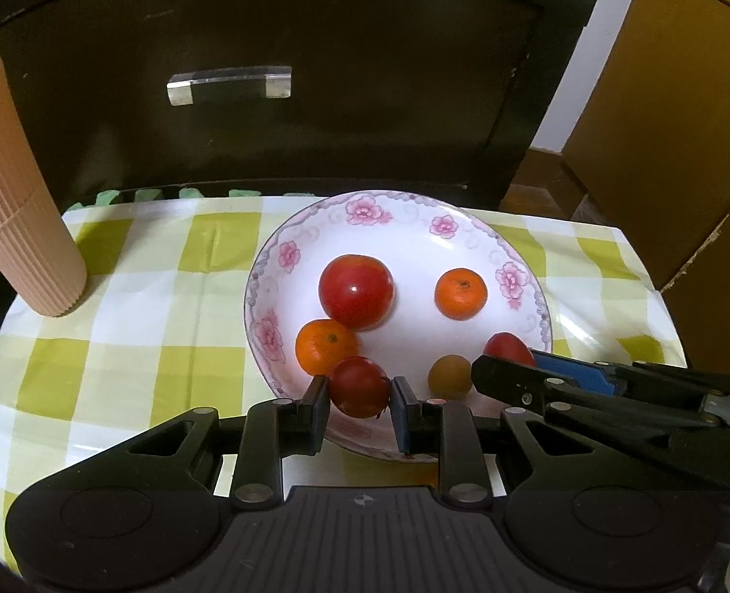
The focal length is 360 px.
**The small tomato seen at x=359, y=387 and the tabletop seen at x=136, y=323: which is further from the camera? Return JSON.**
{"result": "tabletop"}

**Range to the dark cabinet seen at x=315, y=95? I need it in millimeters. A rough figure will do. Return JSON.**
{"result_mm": 250}

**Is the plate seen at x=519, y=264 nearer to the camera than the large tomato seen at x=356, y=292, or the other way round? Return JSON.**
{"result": "large tomato"}

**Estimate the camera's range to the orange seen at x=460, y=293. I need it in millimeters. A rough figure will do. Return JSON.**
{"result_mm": 217}

